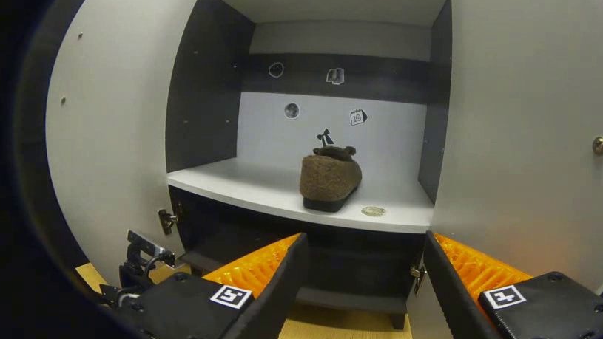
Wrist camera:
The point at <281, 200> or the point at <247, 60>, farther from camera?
the point at <247, 60>
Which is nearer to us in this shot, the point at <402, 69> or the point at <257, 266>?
the point at <257, 266>
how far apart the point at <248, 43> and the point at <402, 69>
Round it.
0.43 metres
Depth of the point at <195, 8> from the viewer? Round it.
0.33 metres
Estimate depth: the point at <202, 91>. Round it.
0.47 metres
